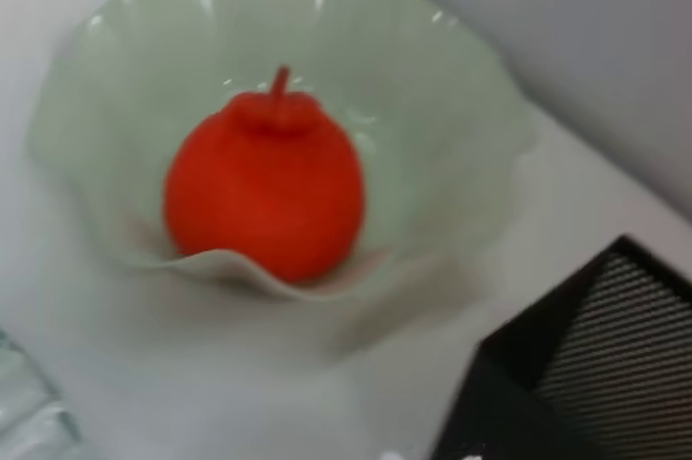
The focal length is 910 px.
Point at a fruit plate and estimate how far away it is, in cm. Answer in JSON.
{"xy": [427, 102], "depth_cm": 45.5}
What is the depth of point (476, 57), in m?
0.442
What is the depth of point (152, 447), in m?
0.349
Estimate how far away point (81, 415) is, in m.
0.356
